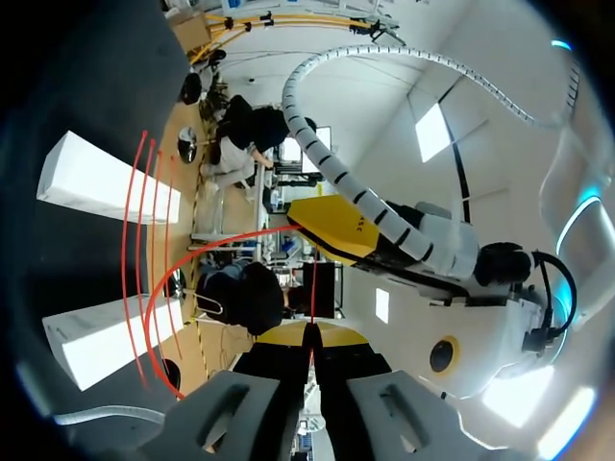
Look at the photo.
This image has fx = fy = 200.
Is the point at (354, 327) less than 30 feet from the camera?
yes
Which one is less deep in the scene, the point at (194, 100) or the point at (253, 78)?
the point at (194, 100)
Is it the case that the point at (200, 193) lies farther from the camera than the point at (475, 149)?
yes
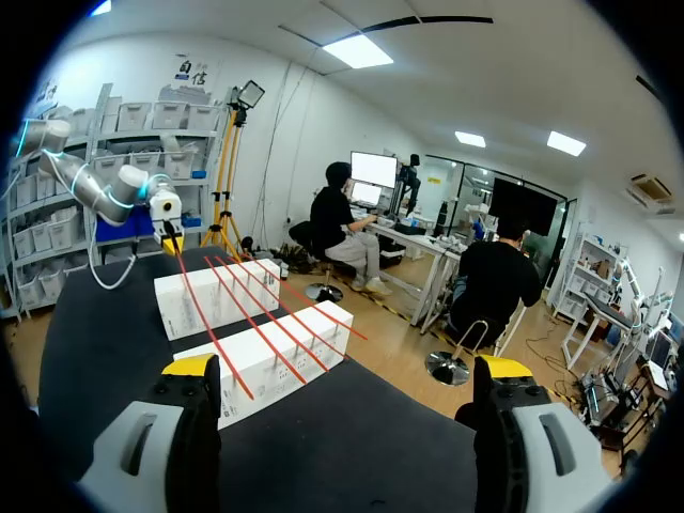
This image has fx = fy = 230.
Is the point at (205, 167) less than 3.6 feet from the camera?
no
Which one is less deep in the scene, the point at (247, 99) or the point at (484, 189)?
the point at (247, 99)
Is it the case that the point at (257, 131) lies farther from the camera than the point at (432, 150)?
no
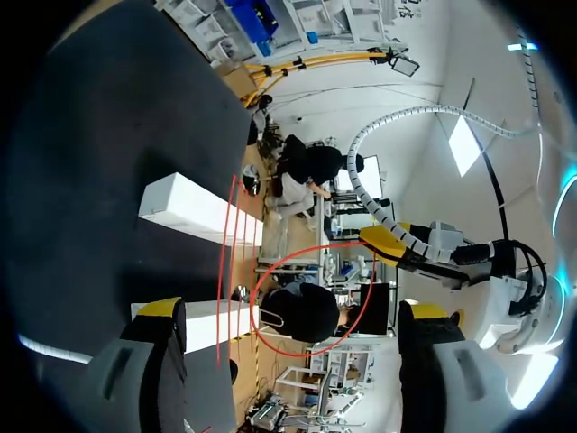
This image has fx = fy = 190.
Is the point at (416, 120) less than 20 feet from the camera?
yes
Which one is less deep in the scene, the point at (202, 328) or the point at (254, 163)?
the point at (202, 328)
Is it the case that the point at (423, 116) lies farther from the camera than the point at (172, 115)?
yes
